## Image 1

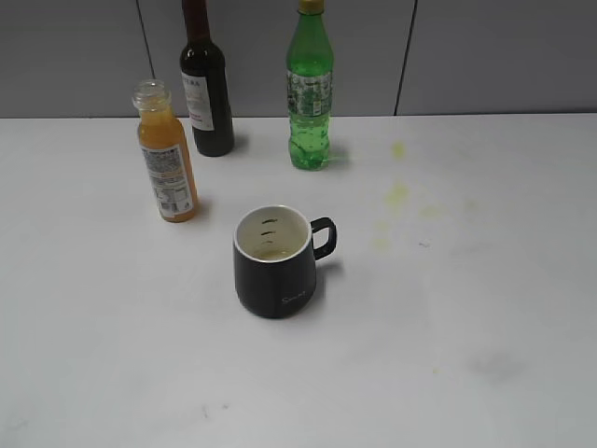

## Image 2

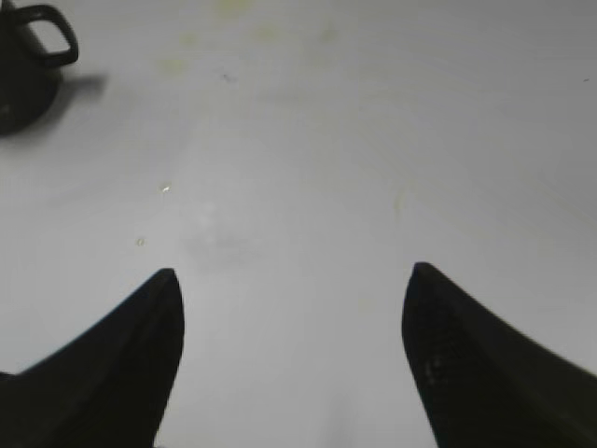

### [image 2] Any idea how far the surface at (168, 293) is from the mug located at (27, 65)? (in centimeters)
approx. 33.0 centimeters

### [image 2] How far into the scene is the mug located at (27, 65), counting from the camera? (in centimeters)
approx. 35.3 centimeters

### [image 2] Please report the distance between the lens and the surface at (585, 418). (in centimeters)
approx. 6.0 centimeters

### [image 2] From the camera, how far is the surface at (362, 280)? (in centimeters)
approx. 34.2 centimeters

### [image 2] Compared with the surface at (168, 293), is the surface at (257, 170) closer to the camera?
no

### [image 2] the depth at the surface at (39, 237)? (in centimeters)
approx. 34.7 centimeters

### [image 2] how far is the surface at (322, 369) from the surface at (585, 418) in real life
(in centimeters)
approx. 27.0 centimeters

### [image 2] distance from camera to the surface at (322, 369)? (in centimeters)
approx. 31.6 centimeters

